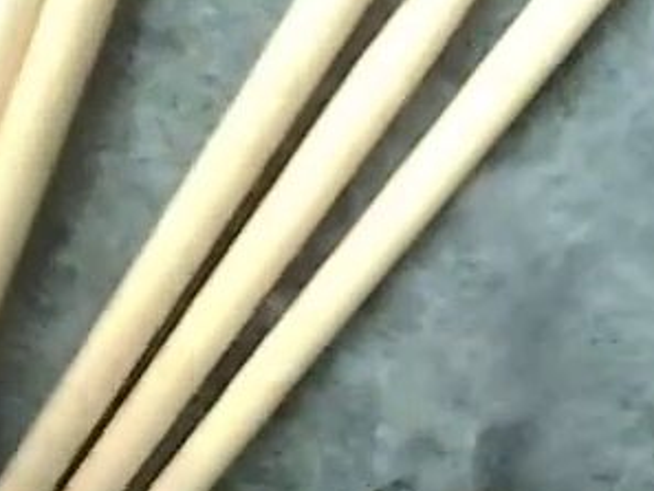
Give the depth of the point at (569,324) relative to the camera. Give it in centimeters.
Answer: About 10.7 centimeters.
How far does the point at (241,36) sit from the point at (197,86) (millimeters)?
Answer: About 7 millimeters.
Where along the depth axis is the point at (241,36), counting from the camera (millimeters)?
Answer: About 100 millimeters.
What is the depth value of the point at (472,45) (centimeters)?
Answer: About 9.7 centimeters.
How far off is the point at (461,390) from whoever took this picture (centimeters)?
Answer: About 11.2 centimeters.
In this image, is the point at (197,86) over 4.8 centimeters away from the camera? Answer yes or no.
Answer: Yes.
